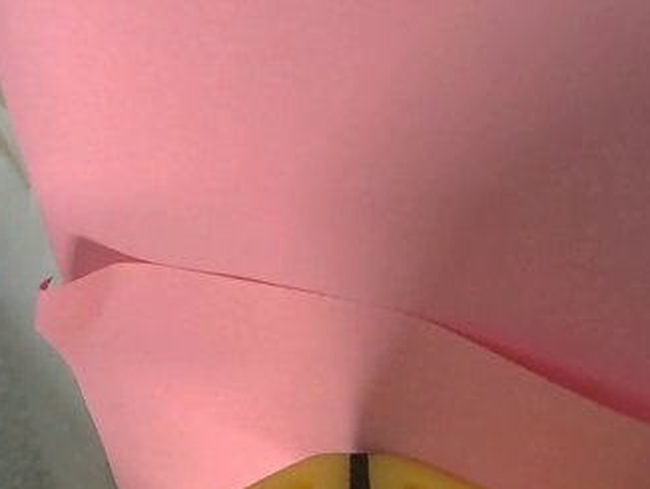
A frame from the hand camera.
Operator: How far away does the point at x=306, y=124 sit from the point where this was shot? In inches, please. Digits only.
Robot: 3.4
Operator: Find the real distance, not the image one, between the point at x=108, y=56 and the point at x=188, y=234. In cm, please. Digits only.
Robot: 2.5
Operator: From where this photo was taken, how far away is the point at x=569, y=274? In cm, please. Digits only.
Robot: 7.1
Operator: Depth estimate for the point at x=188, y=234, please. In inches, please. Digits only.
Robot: 4.2
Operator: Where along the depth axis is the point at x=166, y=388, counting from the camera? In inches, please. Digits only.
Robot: 4.7
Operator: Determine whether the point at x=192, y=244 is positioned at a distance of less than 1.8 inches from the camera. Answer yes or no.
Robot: No.
